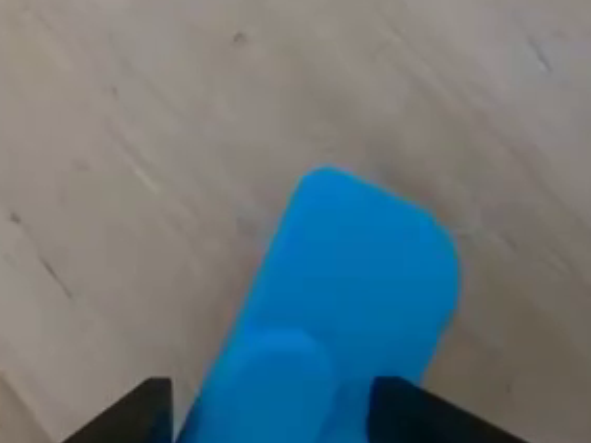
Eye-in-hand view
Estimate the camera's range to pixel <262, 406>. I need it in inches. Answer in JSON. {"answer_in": 3.7}
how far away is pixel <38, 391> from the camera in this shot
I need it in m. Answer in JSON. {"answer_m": 0.102}
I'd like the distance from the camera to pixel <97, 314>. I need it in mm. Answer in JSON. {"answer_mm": 100}
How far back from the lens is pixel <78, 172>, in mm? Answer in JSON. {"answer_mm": 100}
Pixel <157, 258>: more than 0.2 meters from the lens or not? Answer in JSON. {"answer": false}
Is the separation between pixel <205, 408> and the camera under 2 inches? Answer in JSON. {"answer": false}
